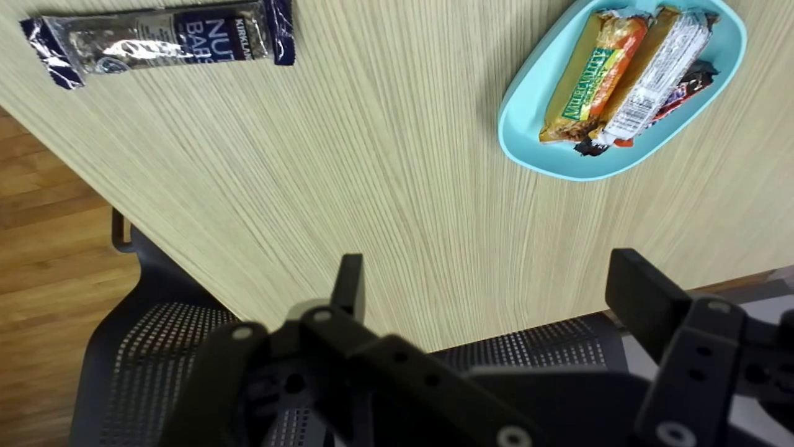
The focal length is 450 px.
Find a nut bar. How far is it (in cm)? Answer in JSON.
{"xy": [162, 36], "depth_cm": 29.2}
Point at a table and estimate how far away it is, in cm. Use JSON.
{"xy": [397, 156], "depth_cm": 43.5}
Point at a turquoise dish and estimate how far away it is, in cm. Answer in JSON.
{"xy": [526, 130], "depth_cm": 43.2}
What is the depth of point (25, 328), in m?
1.767
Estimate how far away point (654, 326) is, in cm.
13.0
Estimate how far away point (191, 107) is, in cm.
35.7
